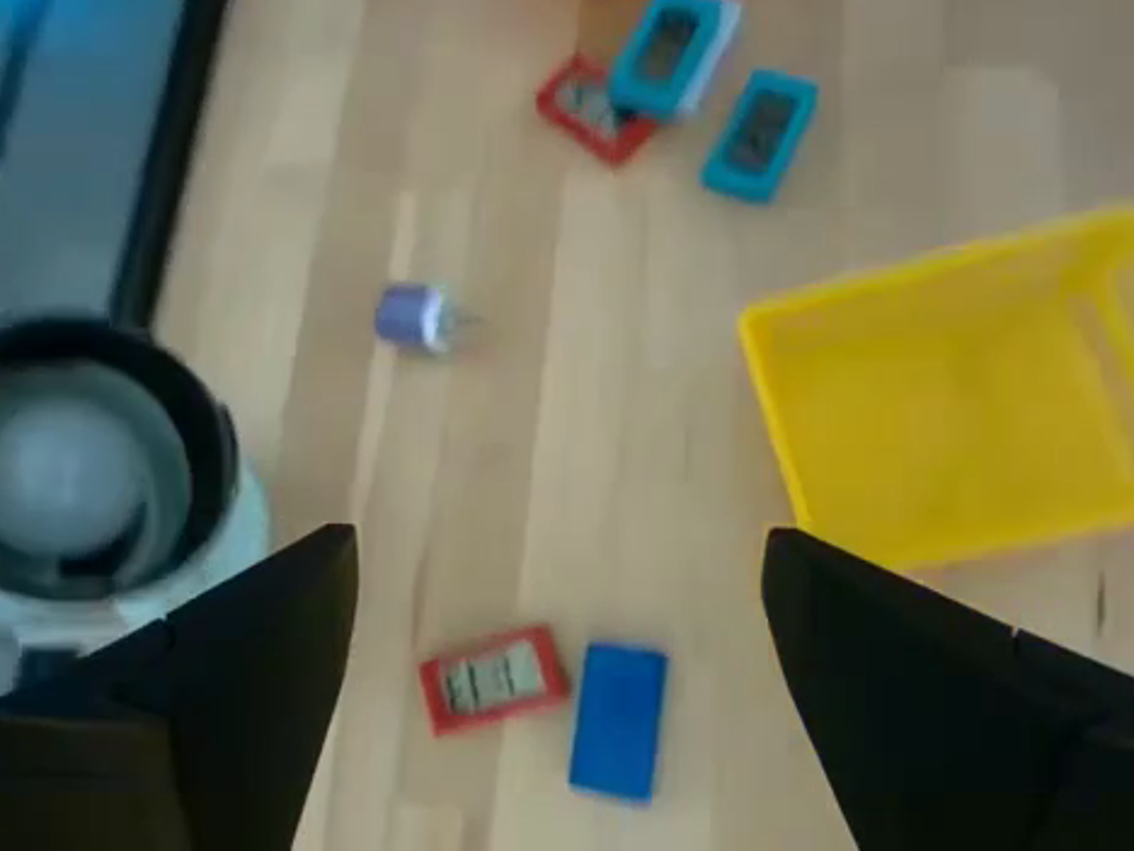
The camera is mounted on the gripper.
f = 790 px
**Question:** Quick question, how long is the small red clock-faced block seen at (495, 680)?
**Answer:** ~6.3 cm.

**Question:** Quick question, how long is the blue block seen at (614, 726)?
**Answer:** ~6.0 cm.

**Question:** need width of the small red clock-faced block seen at (495, 680)
**Answer:** ~3.4 cm.

**Question:** Along the viewing direction, how far away is the small red clock-faced block seen at (495, 680)?
**Answer:** ~35.3 cm.

**Question:** How wide should I open the fingers to get around the blue block seen at (614, 726)?
**Answer:** ~3.3 cm.

